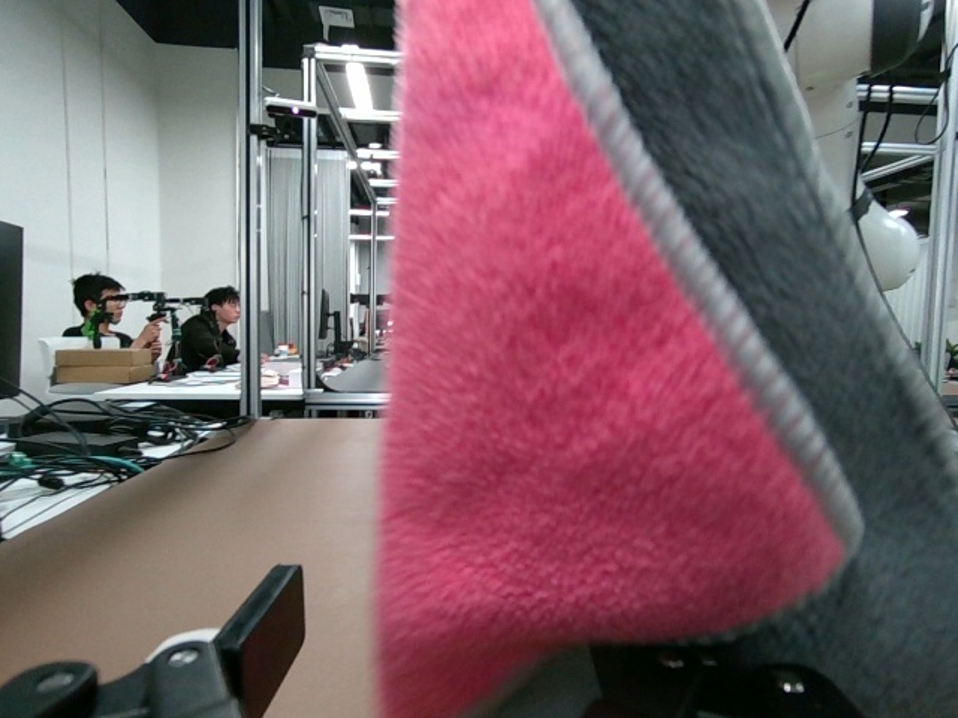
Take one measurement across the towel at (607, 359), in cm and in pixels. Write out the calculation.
Real size ≈ 9.2 cm
Edge pixels: (391, 359), (913, 359)
Size in pixels = 913 - 391 = 522 px
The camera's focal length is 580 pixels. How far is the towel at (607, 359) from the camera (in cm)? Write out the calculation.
Depth = focal length · real size / size in pixels = 580 · 9.2 / 522 = 10.2 cm
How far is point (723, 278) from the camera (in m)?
0.10
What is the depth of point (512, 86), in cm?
9.9
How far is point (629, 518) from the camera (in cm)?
9.7
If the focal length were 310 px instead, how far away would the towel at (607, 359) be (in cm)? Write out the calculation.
Depth = focal length · real size / size in pixels = 310 · 9.2 / 522 = 5.5 cm
